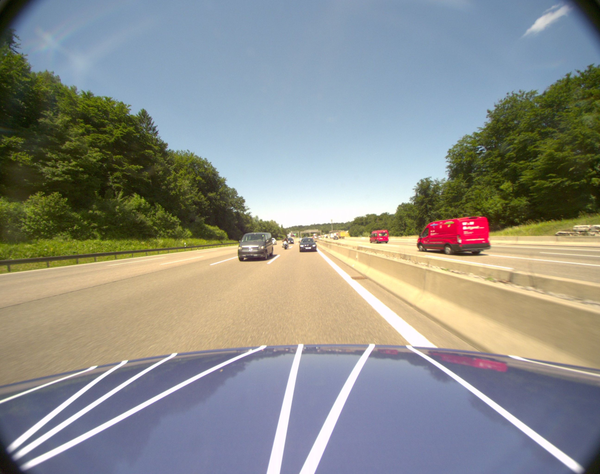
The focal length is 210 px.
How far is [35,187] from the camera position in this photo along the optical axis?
69.1 ft

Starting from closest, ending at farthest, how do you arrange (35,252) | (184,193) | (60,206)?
(35,252) → (60,206) → (184,193)

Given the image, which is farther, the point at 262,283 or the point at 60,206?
the point at 60,206

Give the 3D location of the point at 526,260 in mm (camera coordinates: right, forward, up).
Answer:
(11912, 11153, -1136)

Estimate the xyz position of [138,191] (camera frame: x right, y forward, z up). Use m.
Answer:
(-30.66, 39.72, 9.00)

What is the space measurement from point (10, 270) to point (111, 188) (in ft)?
72.6

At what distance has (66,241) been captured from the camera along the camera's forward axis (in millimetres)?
20670

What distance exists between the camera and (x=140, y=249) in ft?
90.3

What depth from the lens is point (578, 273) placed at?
766 cm

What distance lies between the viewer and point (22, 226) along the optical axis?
18.3m

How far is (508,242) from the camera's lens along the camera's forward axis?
10.3 m

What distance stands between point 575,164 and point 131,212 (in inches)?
2261

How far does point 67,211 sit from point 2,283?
60.7 feet

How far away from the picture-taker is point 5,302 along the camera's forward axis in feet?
20.2

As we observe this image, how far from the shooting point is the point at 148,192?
40.5 m

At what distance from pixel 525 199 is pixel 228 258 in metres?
45.2

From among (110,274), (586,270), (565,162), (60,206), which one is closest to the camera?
(586,270)

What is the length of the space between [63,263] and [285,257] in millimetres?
18956

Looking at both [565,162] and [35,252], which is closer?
[35,252]

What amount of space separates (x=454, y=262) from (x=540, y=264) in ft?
11.0

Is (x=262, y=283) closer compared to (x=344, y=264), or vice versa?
(x=262, y=283)

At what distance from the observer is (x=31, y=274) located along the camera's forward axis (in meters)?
12.5

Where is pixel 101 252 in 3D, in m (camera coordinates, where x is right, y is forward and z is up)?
(-21.23, 22.43, -1.43)
